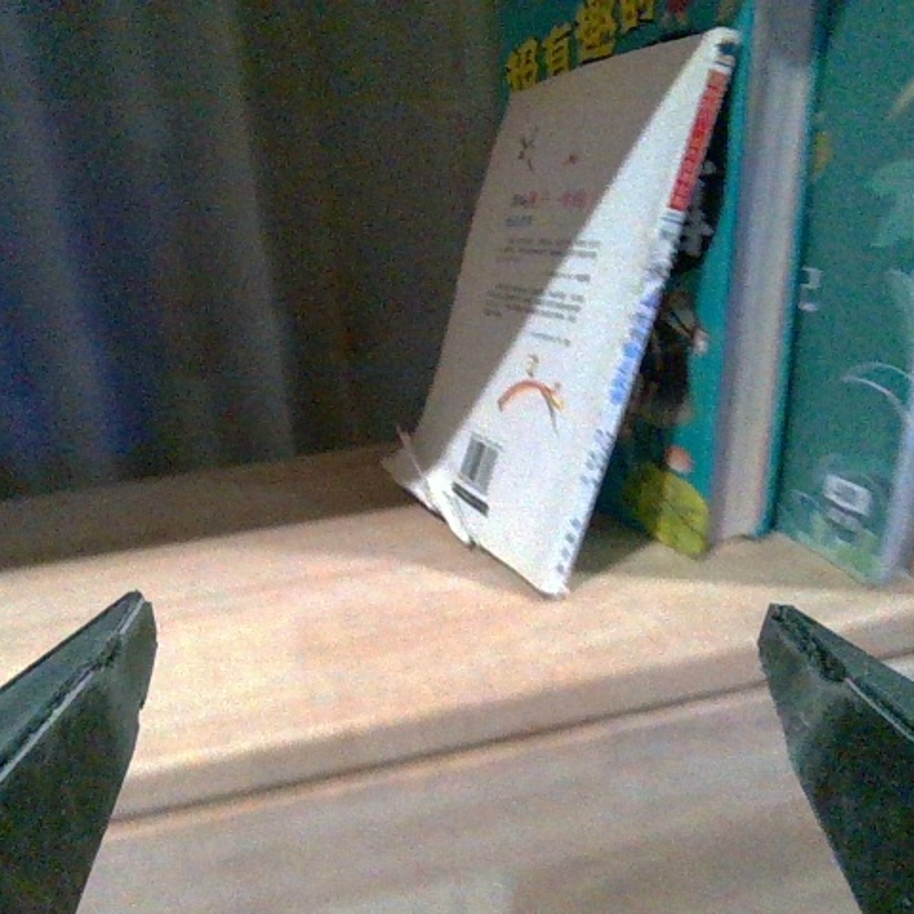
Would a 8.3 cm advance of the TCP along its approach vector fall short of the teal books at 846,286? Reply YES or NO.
YES.
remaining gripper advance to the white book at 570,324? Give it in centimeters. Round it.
21 cm.
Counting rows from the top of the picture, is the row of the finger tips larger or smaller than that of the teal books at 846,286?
Larger.
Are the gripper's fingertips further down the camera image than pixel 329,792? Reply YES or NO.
NO.
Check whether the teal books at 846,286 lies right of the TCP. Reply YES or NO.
YES.
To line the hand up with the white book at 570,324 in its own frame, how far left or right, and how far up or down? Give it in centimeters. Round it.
6 cm to the right, then 3 cm down.
